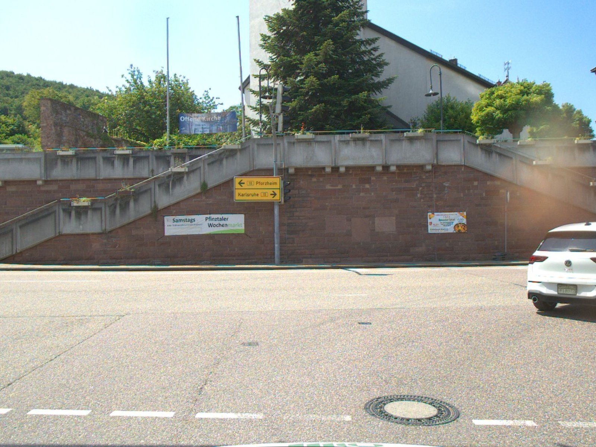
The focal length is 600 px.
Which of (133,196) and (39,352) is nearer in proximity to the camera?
(39,352)

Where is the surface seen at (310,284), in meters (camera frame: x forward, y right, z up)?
(14.98, 0.32, -1.44)

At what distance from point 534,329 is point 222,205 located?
62.1 feet

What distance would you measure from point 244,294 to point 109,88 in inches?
1622

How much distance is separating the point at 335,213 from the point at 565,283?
688 inches

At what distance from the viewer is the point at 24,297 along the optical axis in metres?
12.9

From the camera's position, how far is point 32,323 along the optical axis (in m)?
9.49

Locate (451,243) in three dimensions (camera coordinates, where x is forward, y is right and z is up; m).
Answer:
(26.50, 6.76, -0.83)

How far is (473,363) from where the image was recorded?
6.45 meters

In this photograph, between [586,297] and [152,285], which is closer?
[586,297]

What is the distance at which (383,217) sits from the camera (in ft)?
86.9

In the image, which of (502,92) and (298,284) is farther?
(502,92)

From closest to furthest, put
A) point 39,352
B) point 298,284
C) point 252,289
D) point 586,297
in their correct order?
point 39,352 → point 586,297 → point 252,289 → point 298,284

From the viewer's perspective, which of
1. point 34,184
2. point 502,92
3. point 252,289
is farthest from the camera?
point 502,92

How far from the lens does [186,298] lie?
1244 centimetres

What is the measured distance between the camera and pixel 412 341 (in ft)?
25.4

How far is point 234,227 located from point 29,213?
34.6 ft

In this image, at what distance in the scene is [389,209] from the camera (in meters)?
26.5

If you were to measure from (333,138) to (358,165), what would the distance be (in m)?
1.53

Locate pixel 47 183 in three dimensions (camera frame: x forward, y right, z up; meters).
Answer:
(29.10, -12.07, 1.85)

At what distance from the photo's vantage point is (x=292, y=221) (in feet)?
86.4

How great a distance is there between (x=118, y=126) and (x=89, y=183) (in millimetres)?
19329

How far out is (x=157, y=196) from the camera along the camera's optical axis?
26.3 m
